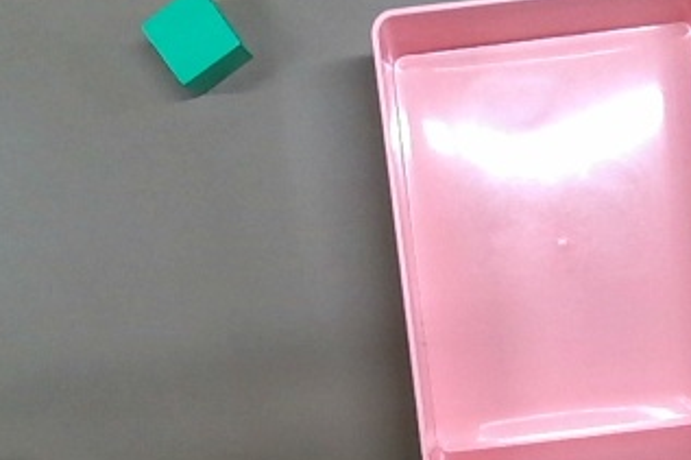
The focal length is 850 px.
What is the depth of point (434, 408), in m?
0.651
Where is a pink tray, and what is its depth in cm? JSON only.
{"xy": [583, 136], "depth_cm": 61.8}
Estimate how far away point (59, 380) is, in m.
0.651
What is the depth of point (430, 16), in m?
0.532
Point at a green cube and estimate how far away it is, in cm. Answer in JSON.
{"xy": [190, 33], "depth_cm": 56.0}
